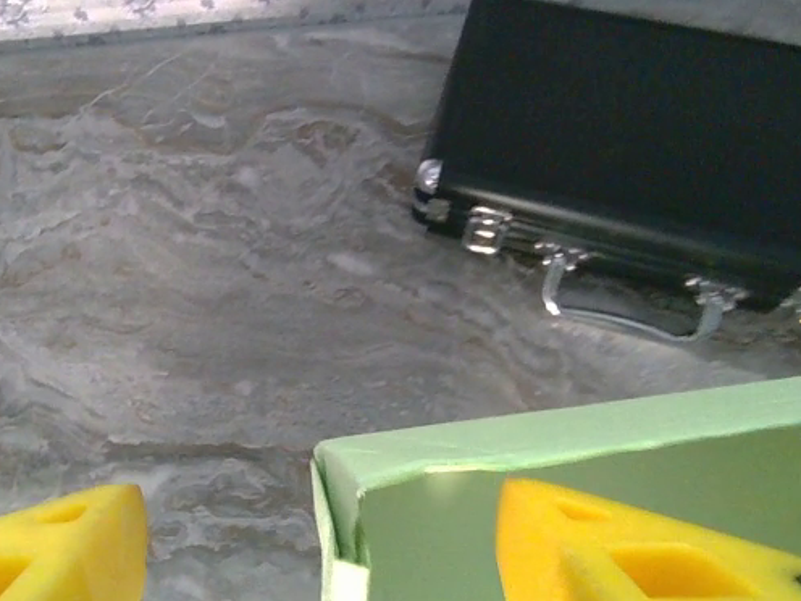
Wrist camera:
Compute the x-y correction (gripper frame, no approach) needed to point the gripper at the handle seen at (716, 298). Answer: Right: 244 mm and down: 104 mm.
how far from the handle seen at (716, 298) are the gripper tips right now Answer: Approximately 382 mm.
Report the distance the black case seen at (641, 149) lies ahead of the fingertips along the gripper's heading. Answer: Approximately 335 mm.
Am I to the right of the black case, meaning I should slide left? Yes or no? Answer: No.
